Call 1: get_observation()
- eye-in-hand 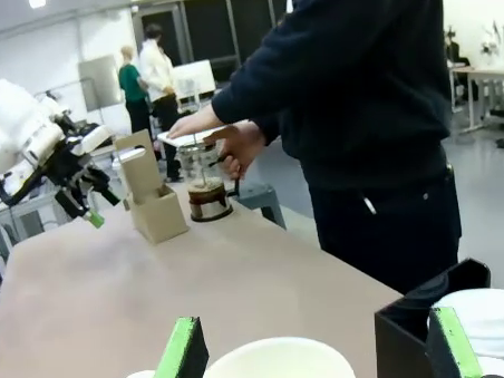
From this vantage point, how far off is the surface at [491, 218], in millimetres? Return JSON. {"result_mm": 2472}
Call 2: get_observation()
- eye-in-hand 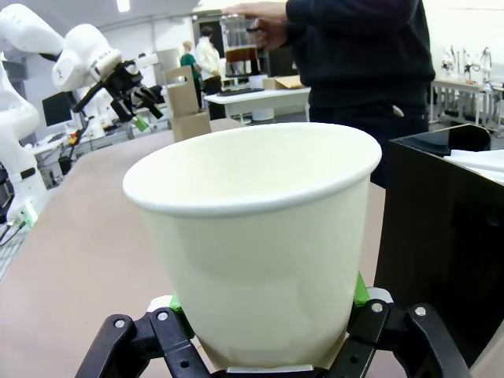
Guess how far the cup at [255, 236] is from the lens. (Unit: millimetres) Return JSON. {"result_mm": 66}
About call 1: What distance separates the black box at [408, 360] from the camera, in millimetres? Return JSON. {"result_mm": 247}
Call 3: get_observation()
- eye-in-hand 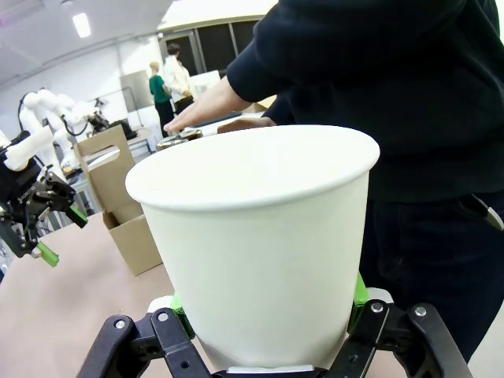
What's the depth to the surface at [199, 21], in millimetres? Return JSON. {"result_mm": 5367}
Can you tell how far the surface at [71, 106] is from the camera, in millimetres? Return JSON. {"result_mm": 1835}
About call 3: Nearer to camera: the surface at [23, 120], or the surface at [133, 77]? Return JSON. {"result": "surface at [23, 120]"}
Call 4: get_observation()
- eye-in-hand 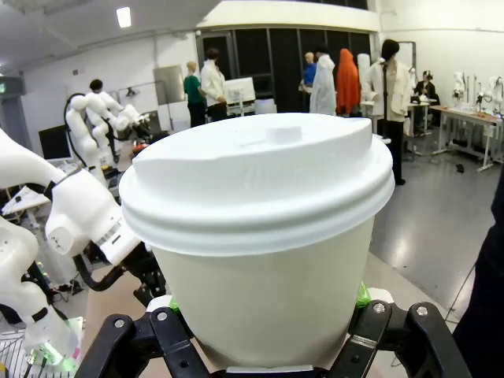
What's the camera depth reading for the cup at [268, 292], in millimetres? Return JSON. {"result_mm": 74}
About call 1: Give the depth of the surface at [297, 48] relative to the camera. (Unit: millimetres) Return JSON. {"result_mm": 581}
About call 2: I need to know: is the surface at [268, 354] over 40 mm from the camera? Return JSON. {"result": true}
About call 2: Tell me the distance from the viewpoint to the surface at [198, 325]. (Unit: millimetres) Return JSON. {"result_mm": 94}
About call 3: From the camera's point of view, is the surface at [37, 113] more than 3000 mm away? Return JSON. {"result": false}
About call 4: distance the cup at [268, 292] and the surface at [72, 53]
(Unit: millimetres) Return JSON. {"result_mm": 6750}
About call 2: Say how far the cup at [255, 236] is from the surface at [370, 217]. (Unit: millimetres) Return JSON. {"result_mm": 308}
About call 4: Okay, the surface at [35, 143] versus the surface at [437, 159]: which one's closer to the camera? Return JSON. {"result": "surface at [437, 159]"}
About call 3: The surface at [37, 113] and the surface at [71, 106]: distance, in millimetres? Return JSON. {"result_mm": 285}
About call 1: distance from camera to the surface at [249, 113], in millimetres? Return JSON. {"result_mm": 705}
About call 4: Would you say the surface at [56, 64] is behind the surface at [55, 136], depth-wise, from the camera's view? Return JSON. {"result": true}
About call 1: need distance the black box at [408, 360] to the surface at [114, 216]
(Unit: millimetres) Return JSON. {"result_mm": 948}
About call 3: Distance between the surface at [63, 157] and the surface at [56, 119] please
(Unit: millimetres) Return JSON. {"result_mm": 459}
